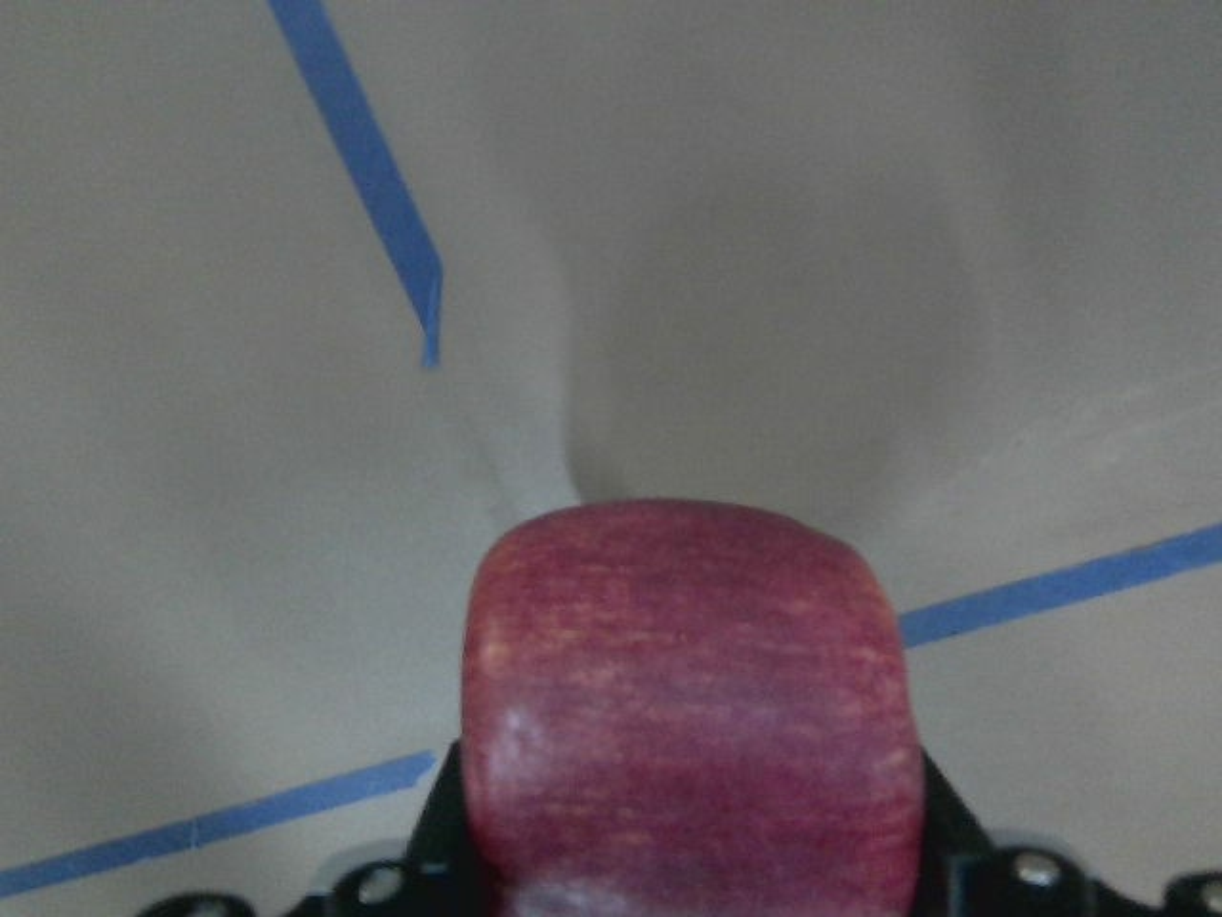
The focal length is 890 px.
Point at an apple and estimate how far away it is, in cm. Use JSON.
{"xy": [690, 734], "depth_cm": 12.1}
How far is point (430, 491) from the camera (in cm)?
20.7
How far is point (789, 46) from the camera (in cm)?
16.3
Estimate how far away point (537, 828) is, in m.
0.121
